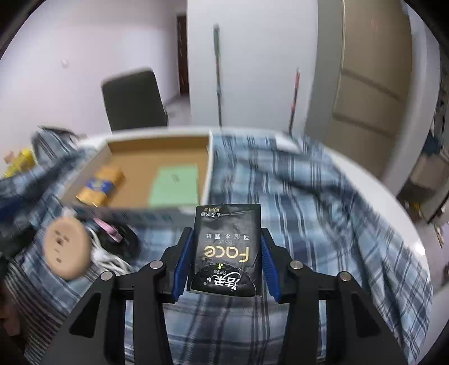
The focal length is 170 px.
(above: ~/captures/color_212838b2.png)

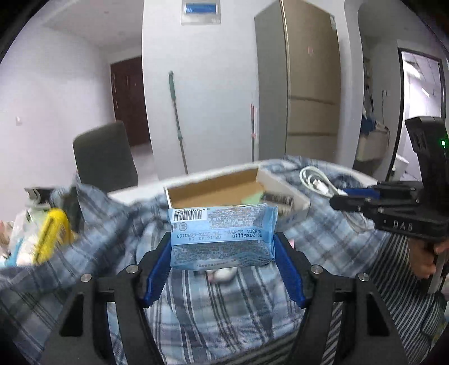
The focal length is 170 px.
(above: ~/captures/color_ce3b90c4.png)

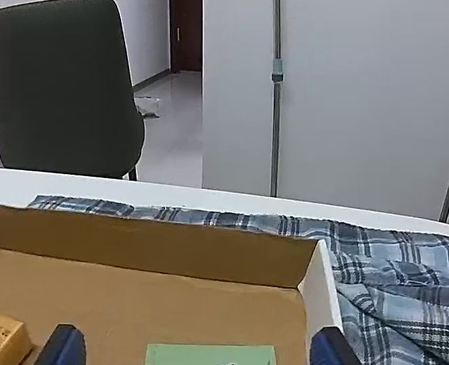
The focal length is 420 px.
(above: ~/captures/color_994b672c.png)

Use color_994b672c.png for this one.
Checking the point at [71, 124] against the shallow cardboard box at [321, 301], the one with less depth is the shallow cardboard box at [321, 301].
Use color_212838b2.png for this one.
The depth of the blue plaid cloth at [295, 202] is 24 cm.
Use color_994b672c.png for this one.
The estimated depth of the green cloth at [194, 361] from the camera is 20 cm.
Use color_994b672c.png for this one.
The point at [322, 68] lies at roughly 121 cm from the camera.
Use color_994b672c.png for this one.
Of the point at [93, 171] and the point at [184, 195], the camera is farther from the point at [93, 171].
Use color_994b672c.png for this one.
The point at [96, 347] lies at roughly 21 cm from the camera.
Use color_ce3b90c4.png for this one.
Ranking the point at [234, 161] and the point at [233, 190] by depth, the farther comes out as the point at [234, 161].
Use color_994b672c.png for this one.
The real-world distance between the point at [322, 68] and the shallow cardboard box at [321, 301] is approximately 111 cm.
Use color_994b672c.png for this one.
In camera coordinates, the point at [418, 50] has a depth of 110 cm.
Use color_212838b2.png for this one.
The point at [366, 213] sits 17 cm from the camera.
